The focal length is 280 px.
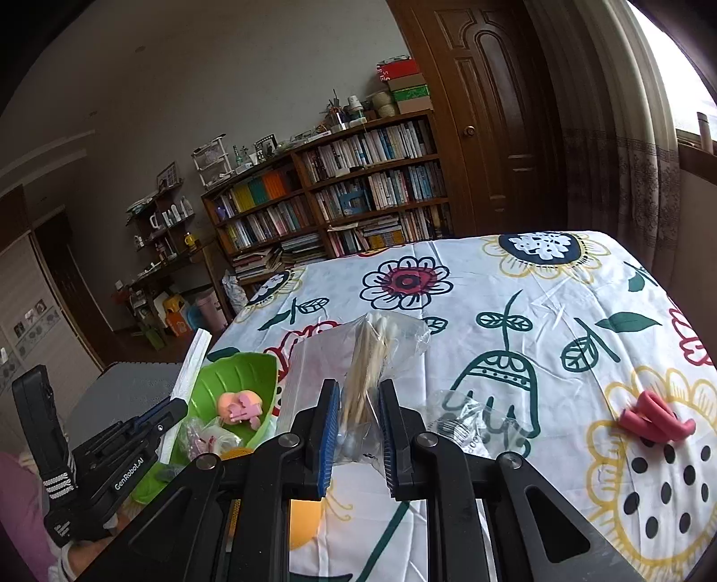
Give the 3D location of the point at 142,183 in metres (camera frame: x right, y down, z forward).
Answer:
(-2.082, -1.264, 1.787)

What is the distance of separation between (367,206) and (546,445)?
1.565 meters

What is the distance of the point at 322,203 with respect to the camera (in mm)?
1588

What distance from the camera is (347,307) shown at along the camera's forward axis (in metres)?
0.420

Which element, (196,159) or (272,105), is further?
(196,159)

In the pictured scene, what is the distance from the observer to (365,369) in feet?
0.401

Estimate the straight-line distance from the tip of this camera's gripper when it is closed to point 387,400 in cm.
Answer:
3.0

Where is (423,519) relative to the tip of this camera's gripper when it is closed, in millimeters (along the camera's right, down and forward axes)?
(46, 117, 34)

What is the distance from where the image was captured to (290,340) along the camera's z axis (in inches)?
15.51

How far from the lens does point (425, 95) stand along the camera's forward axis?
1083 millimetres

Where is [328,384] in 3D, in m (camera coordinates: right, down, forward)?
(-0.014, 0.029, 0.114)

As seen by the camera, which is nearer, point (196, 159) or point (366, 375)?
point (366, 375)

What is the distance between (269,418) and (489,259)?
391mm

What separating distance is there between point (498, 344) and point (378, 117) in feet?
5.053

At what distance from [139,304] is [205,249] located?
1.489 m

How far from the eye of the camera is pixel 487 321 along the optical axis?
1.005 ft

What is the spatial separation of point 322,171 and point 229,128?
0.840 metres

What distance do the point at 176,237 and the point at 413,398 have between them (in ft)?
8.125

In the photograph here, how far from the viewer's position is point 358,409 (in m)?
0.114

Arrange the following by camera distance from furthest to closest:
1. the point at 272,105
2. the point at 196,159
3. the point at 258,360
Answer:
the point at 196,159
the point at 272,105
the point at 258,360

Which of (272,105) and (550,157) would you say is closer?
(550,157)

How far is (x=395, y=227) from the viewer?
1.576 m

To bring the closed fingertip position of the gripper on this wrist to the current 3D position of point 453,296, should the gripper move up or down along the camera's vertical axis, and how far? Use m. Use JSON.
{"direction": "up", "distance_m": 0.062}

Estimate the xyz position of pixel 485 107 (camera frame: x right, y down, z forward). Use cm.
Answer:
(73.7, -122.9, 115.9)

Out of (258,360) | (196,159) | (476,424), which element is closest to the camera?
(476,424)

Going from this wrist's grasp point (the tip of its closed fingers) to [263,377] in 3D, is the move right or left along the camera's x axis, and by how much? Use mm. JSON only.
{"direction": "left", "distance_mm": 120}

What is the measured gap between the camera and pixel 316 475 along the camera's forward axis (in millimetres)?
68
